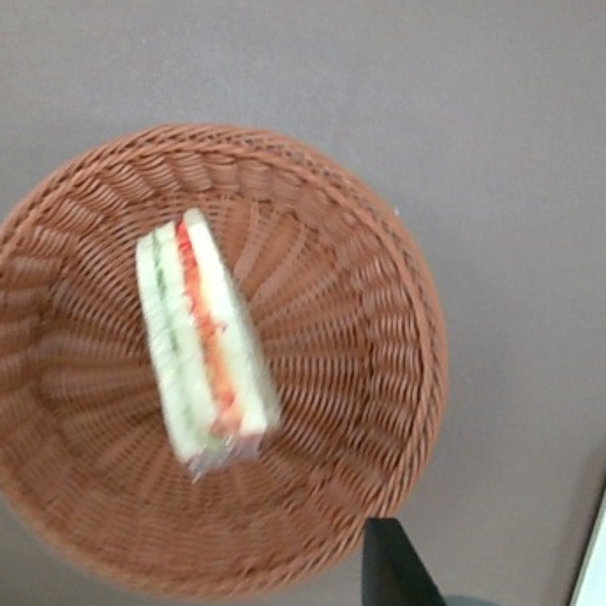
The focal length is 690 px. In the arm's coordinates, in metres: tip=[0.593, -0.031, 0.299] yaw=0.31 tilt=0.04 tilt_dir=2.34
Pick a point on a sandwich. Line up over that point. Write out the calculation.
Sandwich: pixel (205, 340)
Spot straight below the gripper: (199, 364)
Gap right in the image ≈ 0.002 m
Gap up in the image ≈ 0.011 m
Image right, in the arm's axes = (cos(yaw), sin(yaw)) = (cos(0.31), sin(0.31)) = (0.952, 0.305)
Image up, in the arm's axes = (-sin(yaw), cos(yaw)) = (-0.305, 0.952)
Move = gap right * image right + gap up * image up = 0.002 * (0.952, 0.305) + 0.011 * (-0.305, 0.952) = (-0.001, 0.011) m
New position = tip + move = (0.593, -0.031) + (-0.001, 0.011) = (0.592, -0.020) m
Distance to move = sqrt((-0.001)^2 + 0.011^2) = 0.011 m
Lined up to begin with (within 0.02 m)? 0.011 < 0.02, so yes
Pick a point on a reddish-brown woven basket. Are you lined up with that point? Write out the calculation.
Reddish-brown woven basket: pixel (20, 458)
Spot straight below the gripper: (199, 364)
Gap right in the image ≈ -0.119 m
Gap up in the image ≈ -0.075 m
Image right, in the arm's axes = (cos(yaw), sin(yaw)) = (cos(0.31), sin(0.31)) = (0.952, 0.305)
Image up, in the arm's axes = (-sin(yaw), cos(yaw)) = (-0.305, 0.952)
Move = gap right * image right + gap up * image up = -0.119 * (0.952, 0.305) + (-0.075) * (-0.305, 0.952) = (-0.090, -0.108) m
New position = tip + move = (0.593, -0.031) + (-0.090, -0.108) = (0.503, -0.139) m
Distance to move = sqrt((-0.090)^2 + (-0.108)^2) = 0.141 m
Lined up (within 0.02 m)? 0.141 >= 0.02, so no
